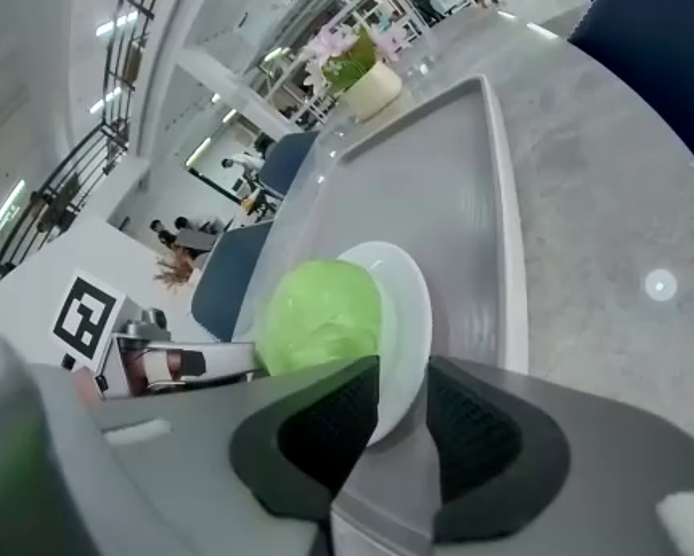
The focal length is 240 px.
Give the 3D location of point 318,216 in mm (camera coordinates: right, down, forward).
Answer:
(-42, -87, 347)

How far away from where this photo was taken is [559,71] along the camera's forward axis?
0.127 metres

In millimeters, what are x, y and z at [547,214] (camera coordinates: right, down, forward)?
(124, -37, 116)

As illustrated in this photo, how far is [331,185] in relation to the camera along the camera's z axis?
0.363 metres

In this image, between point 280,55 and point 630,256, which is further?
point 280,55

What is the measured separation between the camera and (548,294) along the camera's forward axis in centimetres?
10.4

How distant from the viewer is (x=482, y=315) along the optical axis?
12.2 cm

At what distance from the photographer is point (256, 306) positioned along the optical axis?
46.7cm

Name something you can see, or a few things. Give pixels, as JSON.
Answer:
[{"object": "white dish", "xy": [408, 317]}]

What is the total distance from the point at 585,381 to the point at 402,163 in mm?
253

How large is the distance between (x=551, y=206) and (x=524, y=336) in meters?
0.086

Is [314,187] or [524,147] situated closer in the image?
[524,147]

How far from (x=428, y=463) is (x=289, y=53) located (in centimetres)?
356.6

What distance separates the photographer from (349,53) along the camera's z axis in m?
0.354

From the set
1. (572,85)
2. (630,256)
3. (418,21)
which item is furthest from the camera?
(418,21)

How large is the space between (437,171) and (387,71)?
0.373 metres

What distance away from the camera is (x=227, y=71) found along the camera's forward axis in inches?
91.72

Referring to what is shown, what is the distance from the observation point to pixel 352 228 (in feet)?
0.892
